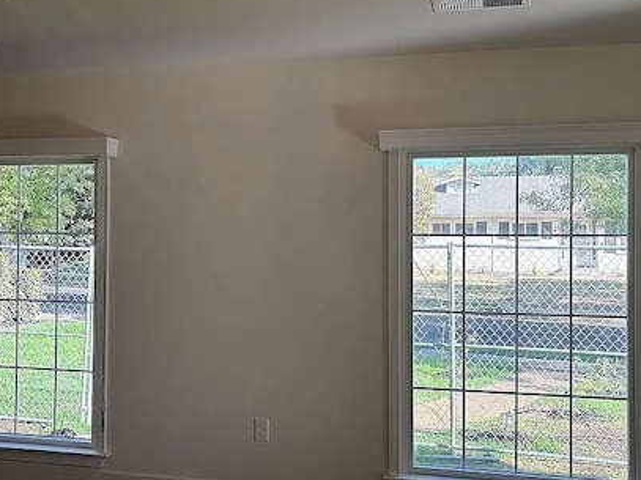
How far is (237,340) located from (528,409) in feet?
5.17

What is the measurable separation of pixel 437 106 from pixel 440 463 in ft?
6.14

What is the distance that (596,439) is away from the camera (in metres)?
3.81

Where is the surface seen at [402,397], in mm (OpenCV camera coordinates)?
(428, 825, 3933)

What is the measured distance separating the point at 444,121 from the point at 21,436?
121 inches

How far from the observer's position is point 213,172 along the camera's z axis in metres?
4.08

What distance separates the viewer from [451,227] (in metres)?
3.92

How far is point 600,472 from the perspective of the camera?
12.5ft

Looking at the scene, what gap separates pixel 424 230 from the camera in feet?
12.9

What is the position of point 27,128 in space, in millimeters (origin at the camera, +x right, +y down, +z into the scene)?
(-1726, -659, 4282)

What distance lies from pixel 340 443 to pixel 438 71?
202 cm

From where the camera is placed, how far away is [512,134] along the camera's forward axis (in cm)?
373

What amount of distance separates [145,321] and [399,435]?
60.1 inches

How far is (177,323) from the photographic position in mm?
4139

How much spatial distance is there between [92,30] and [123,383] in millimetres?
1972

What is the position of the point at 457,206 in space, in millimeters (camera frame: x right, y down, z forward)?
(715, -174, 3901)

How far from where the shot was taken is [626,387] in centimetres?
377

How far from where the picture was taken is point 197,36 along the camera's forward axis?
3489 millimetres
